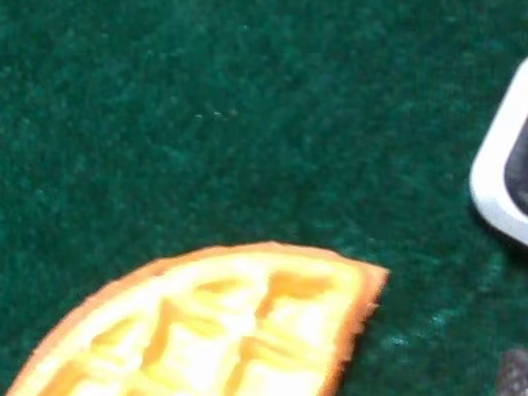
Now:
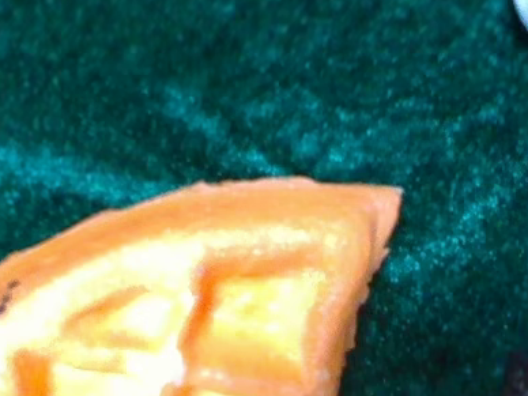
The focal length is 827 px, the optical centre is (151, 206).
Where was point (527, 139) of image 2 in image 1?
[476, 279]
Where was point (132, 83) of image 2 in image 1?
[250, 194]
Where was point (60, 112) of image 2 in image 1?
[207, 201]
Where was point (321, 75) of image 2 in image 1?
[360, 214]
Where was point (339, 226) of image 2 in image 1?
[362, 268]
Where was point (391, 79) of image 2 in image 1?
[399, 226]
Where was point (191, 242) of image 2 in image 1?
[280, 259]
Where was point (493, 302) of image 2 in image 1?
[447, 378]
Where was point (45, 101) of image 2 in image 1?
[200, 193]
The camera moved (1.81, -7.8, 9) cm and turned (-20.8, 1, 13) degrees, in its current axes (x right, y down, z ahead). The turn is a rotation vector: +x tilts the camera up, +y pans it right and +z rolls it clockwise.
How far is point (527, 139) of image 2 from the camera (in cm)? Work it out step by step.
In image 1: (476, 279)
Lens distortion: small
With the camera's turn undone = (476, 279) rotated by (20.8, -1, -13) degrees = (449, -103)
Parallax in y = -103 - 139 = -242 px
Pixels from centre = -103 - 206 = -309 px
Depth = (focal length * move down - pixels from centre * move ahead) / parallax = (827 * (-7.8) - (-309) * 9) / (-242) = (-6450.6 - (-2781)) / (-242) = -3669.6 / (-242) = 15.2 cm
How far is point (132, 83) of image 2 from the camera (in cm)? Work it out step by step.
In image 1: (250, 194)
Lens distortion: small
With the camera's turn undone = (250, 194) rotated by (20.8, -1, -13) degrees = (201, -142)
Parallax in y = -142 - 83 = -225 px
Pixels from centre = -142 - 206 = -348 px
Depth = (focal length * move down - pixels from centre * move ahead) / parallax = (827 * (-7.8) - (-348) * 9) / (-225) = (-6450.6 - (-3132)) / (-225) = -3318.6 / (-225) = 14.7 cm
